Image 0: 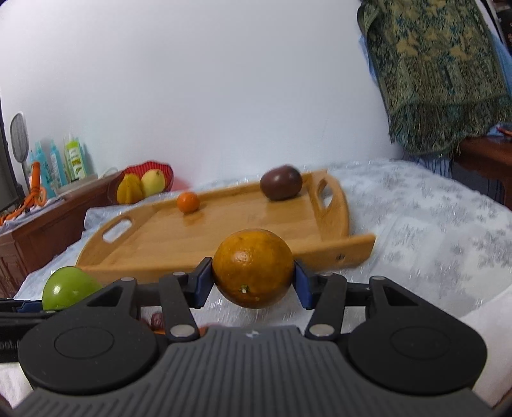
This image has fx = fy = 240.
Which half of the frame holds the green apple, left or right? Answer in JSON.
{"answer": "left"}
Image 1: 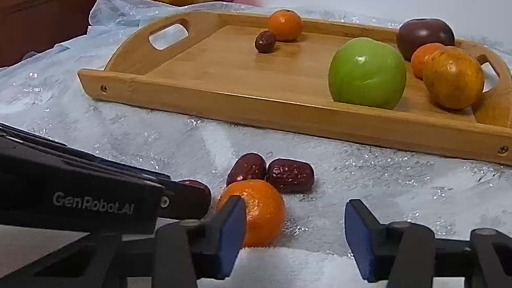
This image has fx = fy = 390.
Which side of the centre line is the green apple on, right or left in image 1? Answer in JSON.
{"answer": "right"}
